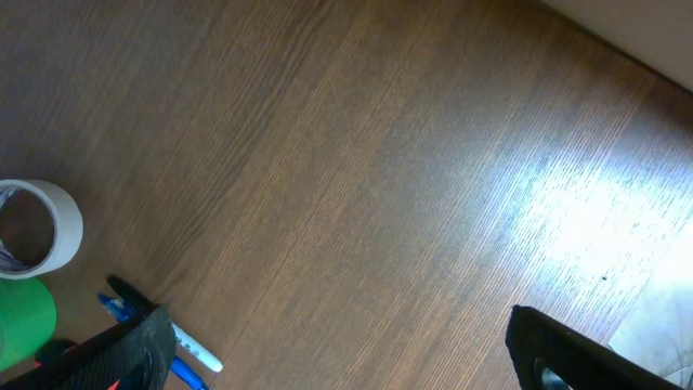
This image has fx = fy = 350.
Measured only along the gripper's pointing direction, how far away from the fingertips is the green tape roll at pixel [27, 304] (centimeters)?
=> The green tape roll at pixel [27, 304]: 17.1 cm.
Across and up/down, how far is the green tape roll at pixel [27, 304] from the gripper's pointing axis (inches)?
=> Move 11.3 in left and 5.9 in down.
